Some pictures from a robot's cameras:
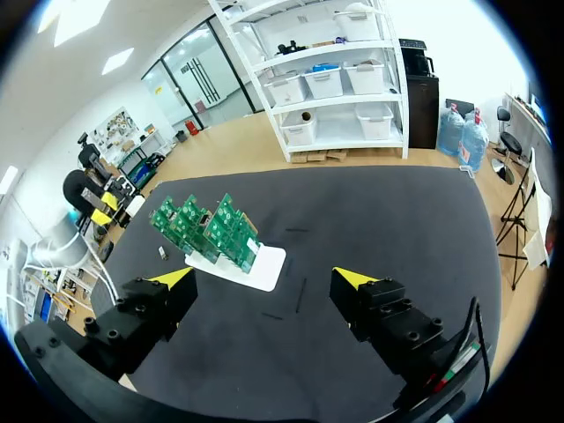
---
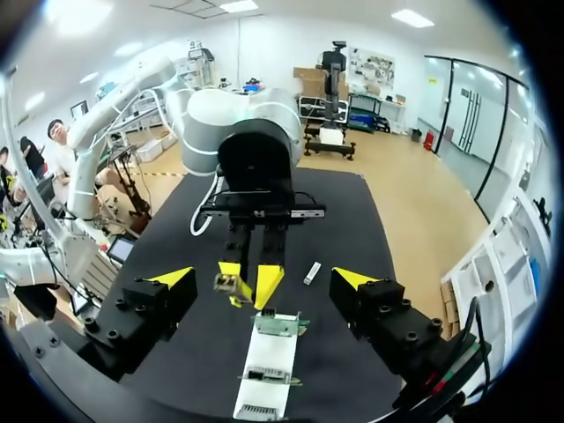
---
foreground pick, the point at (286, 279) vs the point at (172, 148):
The point at (286, 279)
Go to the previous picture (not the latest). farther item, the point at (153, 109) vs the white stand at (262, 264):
The point at (153, 109)
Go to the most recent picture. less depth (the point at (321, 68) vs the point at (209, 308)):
The point at (209, 308)
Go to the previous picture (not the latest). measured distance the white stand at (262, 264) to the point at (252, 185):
23.2 cm
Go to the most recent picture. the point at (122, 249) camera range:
85.0 cm
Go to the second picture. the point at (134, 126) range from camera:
417.4 cm
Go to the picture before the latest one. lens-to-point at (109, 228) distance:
273.0 cm
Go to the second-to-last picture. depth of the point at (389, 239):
25.2 cm
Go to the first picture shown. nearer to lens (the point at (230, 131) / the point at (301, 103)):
The point at (301, 103)
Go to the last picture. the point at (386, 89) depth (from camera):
299.2 cm
